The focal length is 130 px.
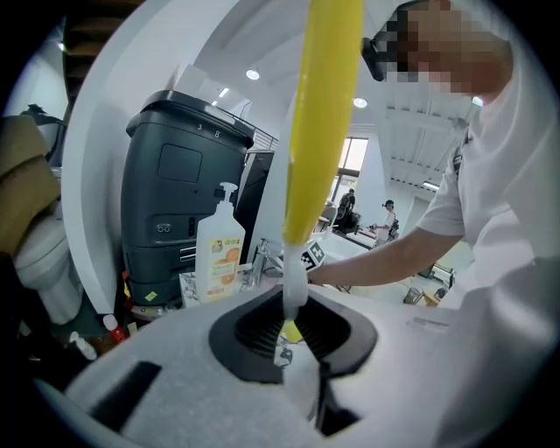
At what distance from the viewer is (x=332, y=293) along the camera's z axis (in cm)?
8.4

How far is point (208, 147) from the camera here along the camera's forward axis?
45.7 cm

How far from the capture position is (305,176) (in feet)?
0.20

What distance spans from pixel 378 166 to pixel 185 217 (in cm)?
547.5

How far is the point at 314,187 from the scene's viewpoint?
6.3 cm

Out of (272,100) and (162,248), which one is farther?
(272,100)

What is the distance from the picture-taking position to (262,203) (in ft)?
2.31

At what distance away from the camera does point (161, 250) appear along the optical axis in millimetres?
421

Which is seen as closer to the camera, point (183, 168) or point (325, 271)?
point (325, 271)

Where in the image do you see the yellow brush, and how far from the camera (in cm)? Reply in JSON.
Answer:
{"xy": [323, 131], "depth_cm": 5.1}

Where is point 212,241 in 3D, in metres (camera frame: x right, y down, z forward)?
(-0.143, 0.038, 0.245)

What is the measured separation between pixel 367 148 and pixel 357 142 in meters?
0.63

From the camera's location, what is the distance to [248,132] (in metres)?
0.53

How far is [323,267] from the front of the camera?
14.15 inches

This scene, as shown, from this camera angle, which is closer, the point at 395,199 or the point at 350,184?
the point at 395,199

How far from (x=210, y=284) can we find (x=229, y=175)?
503mm

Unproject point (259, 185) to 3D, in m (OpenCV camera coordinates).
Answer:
(-0.169, -0.252, 0.895)

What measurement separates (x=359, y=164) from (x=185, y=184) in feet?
18.55
